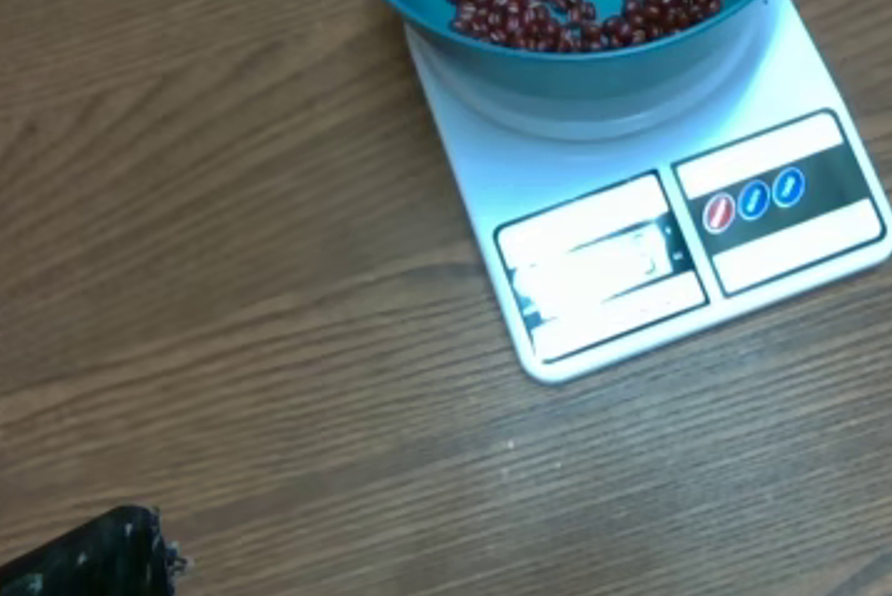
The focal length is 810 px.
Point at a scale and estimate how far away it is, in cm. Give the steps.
Location: (669, 213)
Edges: (467, 211), (829, 78)
Span in the image = sqrt((829 - 467)**2 + (211 - 78)**2) = 386 px
Real span ~ 15.1 cm
Depth = focal length * real span / span in the image = 810 * 15.1 / 386 = 31.7 cm
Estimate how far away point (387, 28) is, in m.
0.360
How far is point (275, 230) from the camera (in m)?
0.336
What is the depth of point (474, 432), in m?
0.308
